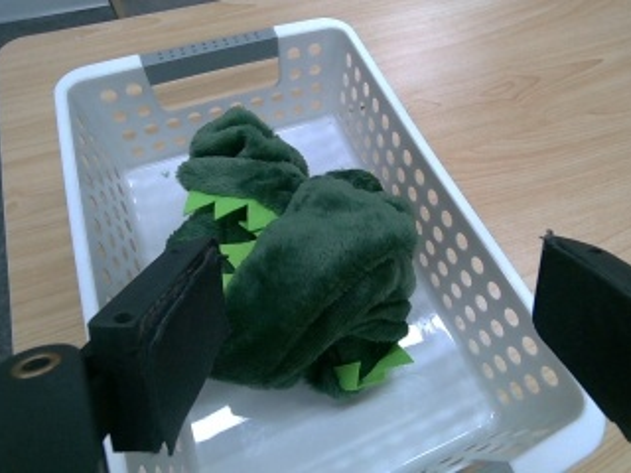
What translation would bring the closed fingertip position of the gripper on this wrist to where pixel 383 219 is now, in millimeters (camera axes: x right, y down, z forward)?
(13, -14, 62)

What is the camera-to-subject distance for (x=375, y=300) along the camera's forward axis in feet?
0.554

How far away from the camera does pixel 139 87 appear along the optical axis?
0.250m

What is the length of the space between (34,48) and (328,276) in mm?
351

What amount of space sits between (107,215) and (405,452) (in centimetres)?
19.5

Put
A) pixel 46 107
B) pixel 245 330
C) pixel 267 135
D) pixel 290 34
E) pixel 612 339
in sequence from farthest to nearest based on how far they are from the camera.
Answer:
pixel 46 107
pixel 290 34
pixel 267 135
pixel 245 330
pixel 612 339

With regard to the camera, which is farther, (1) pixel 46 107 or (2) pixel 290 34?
(1) pixel 46 107

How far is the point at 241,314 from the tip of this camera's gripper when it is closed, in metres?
0.061

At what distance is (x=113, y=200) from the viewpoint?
248mm

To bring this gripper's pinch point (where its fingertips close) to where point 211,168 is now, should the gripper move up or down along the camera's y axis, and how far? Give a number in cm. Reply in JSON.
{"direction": "up", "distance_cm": 4.0}

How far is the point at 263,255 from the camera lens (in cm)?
16.2

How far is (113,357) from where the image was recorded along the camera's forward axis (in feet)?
0.214

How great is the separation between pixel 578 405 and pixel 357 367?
0.300ft

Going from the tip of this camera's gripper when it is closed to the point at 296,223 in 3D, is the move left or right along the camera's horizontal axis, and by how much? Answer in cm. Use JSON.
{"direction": "left", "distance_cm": 2.2}

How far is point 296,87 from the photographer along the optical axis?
28.9cm

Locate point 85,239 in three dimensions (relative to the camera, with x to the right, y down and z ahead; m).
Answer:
(-0.097, 0.001, 0.185)

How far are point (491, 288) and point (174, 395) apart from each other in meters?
0.159

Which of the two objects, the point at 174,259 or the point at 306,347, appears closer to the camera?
the point at 174,259

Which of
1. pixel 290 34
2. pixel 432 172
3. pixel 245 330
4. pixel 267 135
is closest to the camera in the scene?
pixel 245 330

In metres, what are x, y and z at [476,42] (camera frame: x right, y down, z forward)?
(0.144, -0.174, 0.375)

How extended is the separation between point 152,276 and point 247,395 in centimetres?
16.3

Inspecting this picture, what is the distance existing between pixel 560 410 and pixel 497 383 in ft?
0.149

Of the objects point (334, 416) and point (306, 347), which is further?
point (334, 416)

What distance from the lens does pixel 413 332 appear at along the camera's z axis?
24.2 centimetres

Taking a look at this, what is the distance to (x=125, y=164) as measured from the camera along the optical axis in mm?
287

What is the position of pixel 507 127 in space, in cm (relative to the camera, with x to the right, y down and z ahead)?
(15.0, -8.5, 32.5)

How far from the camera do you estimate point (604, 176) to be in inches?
11.95
